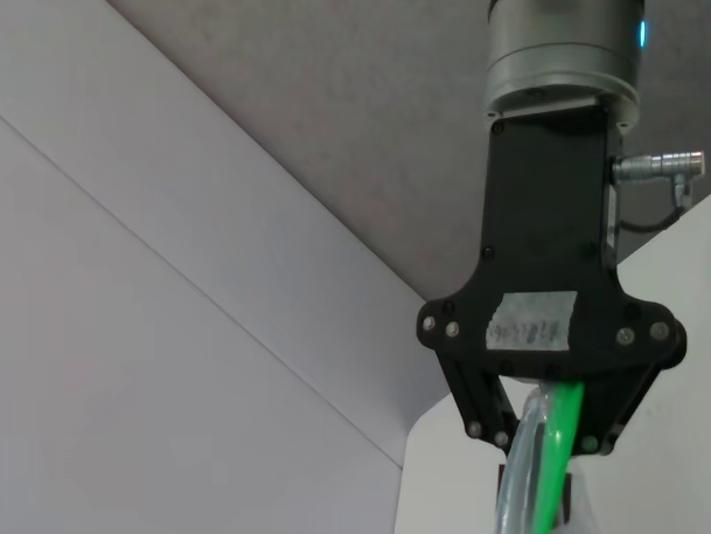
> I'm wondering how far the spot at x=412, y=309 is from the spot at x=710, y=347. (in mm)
567 mm
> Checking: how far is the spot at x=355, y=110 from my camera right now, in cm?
92.8 cm
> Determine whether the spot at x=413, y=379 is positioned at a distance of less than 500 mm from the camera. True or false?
False
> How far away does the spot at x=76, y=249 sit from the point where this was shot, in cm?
60.9 cm
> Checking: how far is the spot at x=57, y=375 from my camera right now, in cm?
51.7 cm
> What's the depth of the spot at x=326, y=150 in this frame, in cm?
96.6 cm
